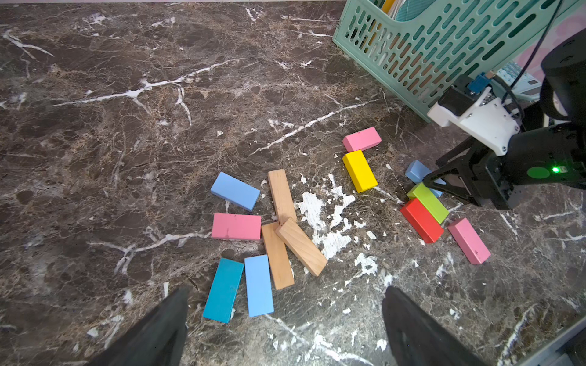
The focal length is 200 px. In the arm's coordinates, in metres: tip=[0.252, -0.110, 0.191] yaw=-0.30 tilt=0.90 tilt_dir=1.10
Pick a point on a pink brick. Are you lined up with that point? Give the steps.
Pink brick: at (468, 240)
Going straight down, the gripper lands at: (257, 285)
Gap right in the image ~ 0.320 m
Gap up in the image ~ 0.054 m
Image right, in the arm's axes = (cos(yaw), sin(yaw)) = (cos(-0.30), sin(-0.30)) = (0.955, -0.296)
Image up, in the arm's axes = (-sin(yaw), cos(yaw)) = (0.296, 0.955)
Move = gap right * image right + gap up * image up = 0.320 * (0.955, -0.296) + 0.054 * (0.296, 0.955) = (0.322, -0.043) m
New position = tip + move = (0.252, -0.110) + (0.322, -0.043) = (0.574, -0.153) m
Distance to move = sqrt(0.322**2 + (-0.043)**2) = 0.325 m
Lined up (within 0.02 m)? 0.325 >= 0.02, so no
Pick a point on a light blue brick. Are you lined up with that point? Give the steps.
Light blue brick: at (229, 188)
Going straight down, the gripper lands at: (257, 285)
Gap right in the image ~ -0.044 m
Gap up in the image ~ 0.112 m
Image right, in the arm's axes = (cos(yaw), sin(yaw)) = (cos(-0.30), sin(-0.30)) = (0.955, -0.296)
Image up, in the arm's axes = (-sin(yaw), cos(yaw)) = (0.296, 0.955)
Move = gap right * image right + gap up * image up = -0.044 * (0.955, -0.296) + 0.112 * (0.296, 0.955) = (-0.009, 0.120) m
New position = tip + move = (0.252, -0.110) + (-0.009, 0.120) = (0.243, 0.010) m
Distance to move = sqrt((-0.009)**2 + 0.120**2) = 0.120 m
Lined up (within 0.02 m)? 0.120 >= 0.02, so no
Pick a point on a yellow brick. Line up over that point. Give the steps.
Yellow brick: at (355, 160)
Going straight down, the gripper lands at: (257, 285)
Gap right in the image ~ 0.144 m
Gap up in the image ~ 0.166 m
Image right, in the arm's axes = (cos(yaw), sin(yaw)) = (cos(-0.30), sin(-0.30)) = (0.955, -0.296)
Image up, in the arm's axes = (-sin(yaw), cos(yaw)) = (0.296, 0.955)
Move = gap right * image right + gap up * image up = 0.144 * (0.955, -0.296) + 0.166 * (0.296, 0.955) = (0.187, 0.116) m
New position = tip + move = (0.252, -0.110) + (0.187, 0.116) = (0.439, 0.006) m
Distance to move = sqrt(0.187**2 + 0.116**2) = 0.220 m
Already lined up (within 0.02 m)? 0.220 >= 0.02, so no
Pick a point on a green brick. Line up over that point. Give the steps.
Green brick: at (420, 192)
Going straight down, the gripper lands at: (257, 285)
Gap right in the image ~ 0.250 m
Gap up in the image ~ 0.122 m
Image right, in the arm's axes = (cos(yaw), sin(yaw)) = (cos(-0.30), sin(-0.30)) = (0.955, -0.296)
Image up, in the arm's axes = (-sin(yaw), cos(yaw)) = (0.296, 0.955)
Move = gap right * image right + gap up * image up = 0.250 * (0.955, -0.296) + 0.122 * (0.296, 0.955) = (0.275, 0.043) m
New position = tip + move = (0.252, -0.110) + (0.275, 0.043) = (0.527, -0.067) m
Distance to move = sqrt(0.275**2 + 0.043**2) = 0.278 m
Already lined up (within 0.02 m)? 0.278 >= 0.02, so no
